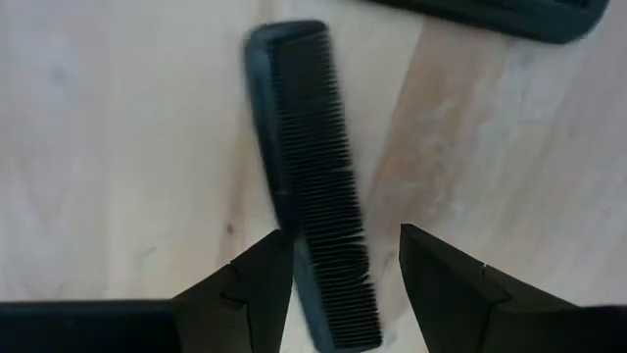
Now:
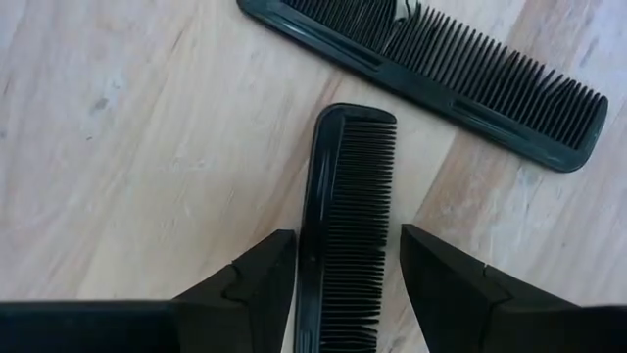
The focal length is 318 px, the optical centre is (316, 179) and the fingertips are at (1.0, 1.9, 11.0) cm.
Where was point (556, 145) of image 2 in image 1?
[554, 8]
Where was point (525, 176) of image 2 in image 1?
[516, 58]
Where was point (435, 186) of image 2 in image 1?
[405, 92]
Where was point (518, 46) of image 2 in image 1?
out of view
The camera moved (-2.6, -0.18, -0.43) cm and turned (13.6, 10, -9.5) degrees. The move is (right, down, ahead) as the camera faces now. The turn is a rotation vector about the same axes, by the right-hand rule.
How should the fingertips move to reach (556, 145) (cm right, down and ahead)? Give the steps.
Match in image 1: (554, 8)
Lens distortion: small
Corrected for the turn = (554, 8) rotated by (-13.6, -10, 9.5) degrees = (478, 137)
Shift in x = 478 - 556 = -78 px
Pixels from centre = 478 - 316 = 162 px
Depth = (focal length · move right - pixels from centre · move ahead) / shift = (318 · (-2.6) - 162 · (-0.43)) / (-78) = (-826.8 - (-69.66)) / (-78) = -757.14 / (-78) = 9.7 cm
Right of the camera ≈ 7.5 cm
Down from the camera ≈ -1.1 cm
From the fingertips = (right, down, depth) - fingertips = (7.5, -1.1, 9.7) - (1.0, 1.9, 11.0) = (6.5, -3.0, -1.3) cm
If I closed now, would that point be between the fingertips? no
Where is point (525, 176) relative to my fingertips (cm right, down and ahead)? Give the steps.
Match in image 1: (516, 58)
Lens distortion: small
Corrected for the turn = (516, 58) rotated by (-13.6, -10, 9.5) degrees = (448, 170)
Shift in x = 448 - 525 = -77 px
Pixels from centre = 448 - 316 = 132 px
Depth = (focal length · move right - pixels from centre · move ahead) / shift = (318 · (-2.6) - 132 · (-0.43)) / (-77) = (-826.8 - (-56.76)) / (-77) = -770.04 / (-77) = 10.0 cm
Right of the camera = (x - centre x) · depth / focal length = (525 - 316) · 10.0 / 318 = 6.6 cm
Down from the camera = (y - centre y) · depth / focal length = (176 - 179) · 10.0 / 318 = -0.1 cm
From the fingertips = (right, down, depth) - fingertips = (6.6, -0.1, 10.0) - (1.0, 1.9, 11.0) = (5.6, -2.0, -1.0) cm
If I closed now, would that point be between the fingertips? no
